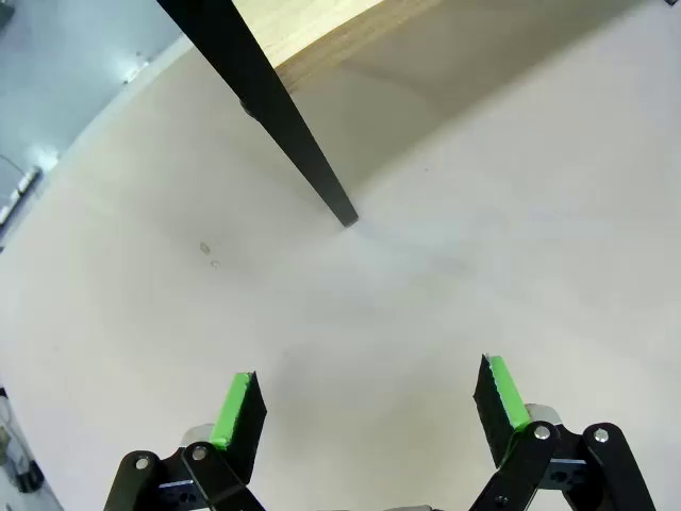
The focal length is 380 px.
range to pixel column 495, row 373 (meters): 0.12
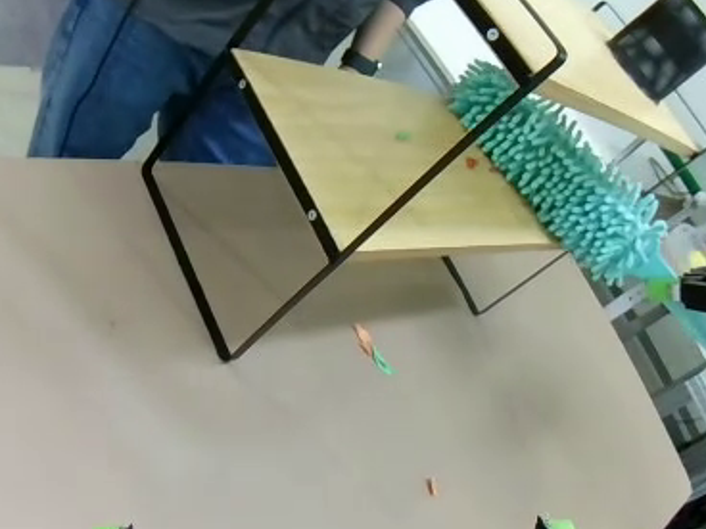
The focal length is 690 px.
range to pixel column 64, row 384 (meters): 0.47
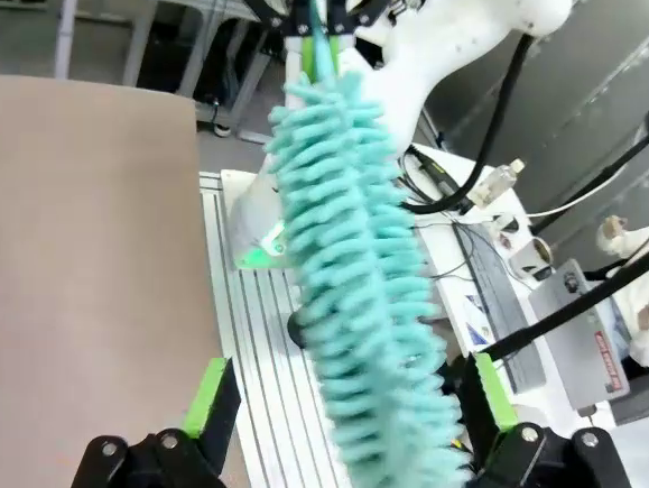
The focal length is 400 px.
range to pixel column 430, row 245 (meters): 0.86
